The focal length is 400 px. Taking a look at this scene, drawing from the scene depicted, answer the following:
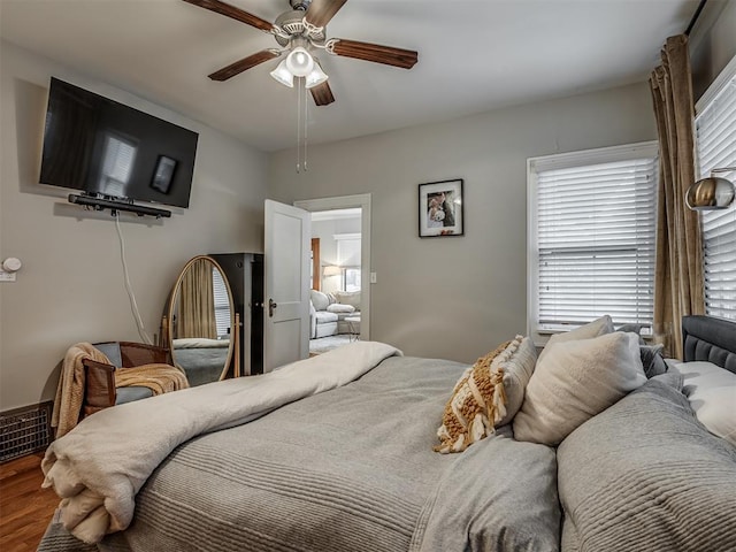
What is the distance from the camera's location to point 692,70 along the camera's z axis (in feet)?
8.47

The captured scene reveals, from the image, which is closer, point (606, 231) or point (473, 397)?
point (473, 397)

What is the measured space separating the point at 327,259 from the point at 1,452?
7.22 m

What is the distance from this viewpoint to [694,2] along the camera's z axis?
2.16 metres

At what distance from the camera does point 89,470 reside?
1.10 m

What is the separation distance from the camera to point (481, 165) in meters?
3.62

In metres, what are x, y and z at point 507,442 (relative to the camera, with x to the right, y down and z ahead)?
(0.42, 0.50, 1.20)

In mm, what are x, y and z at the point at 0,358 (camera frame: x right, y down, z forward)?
(-2350, 526, 2537)

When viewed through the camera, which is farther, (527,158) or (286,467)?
(527,158)

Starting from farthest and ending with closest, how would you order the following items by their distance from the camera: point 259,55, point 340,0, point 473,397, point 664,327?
point 664,327 > point 259,55 > point 340,0 > point 473,397

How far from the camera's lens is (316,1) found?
1790mm

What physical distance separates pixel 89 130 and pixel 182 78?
0.76 meters

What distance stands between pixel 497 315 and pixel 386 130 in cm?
212

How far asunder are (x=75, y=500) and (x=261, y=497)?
583mm

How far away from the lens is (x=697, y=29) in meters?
2.37

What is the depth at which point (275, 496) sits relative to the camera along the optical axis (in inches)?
40.6

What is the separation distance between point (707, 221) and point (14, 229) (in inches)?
167

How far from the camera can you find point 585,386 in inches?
45.7

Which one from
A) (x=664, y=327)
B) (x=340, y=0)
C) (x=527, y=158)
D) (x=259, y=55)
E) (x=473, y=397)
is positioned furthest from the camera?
(x=527, y=158)

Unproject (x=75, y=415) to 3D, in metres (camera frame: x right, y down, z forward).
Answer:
(-1.83, 0.88, 2.49)

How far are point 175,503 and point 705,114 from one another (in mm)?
3142

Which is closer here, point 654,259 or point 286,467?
point 286,467

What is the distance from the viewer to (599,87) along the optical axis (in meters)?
3.12
